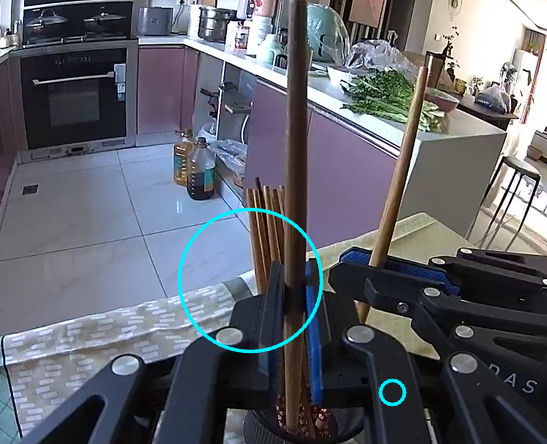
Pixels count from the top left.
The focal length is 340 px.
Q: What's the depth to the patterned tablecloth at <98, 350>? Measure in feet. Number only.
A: 0.9
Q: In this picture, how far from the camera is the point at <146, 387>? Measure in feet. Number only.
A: 0.2
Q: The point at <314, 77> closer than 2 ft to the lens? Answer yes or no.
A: no
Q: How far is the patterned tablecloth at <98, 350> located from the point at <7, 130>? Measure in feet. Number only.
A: 7.0
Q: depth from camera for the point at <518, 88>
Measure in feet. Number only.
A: 16.3
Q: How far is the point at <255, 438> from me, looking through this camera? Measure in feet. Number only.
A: 0.7
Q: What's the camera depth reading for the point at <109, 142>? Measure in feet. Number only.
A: 6.9
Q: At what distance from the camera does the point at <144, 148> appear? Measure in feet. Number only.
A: 7.4
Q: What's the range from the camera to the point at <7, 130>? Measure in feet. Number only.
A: 5.2
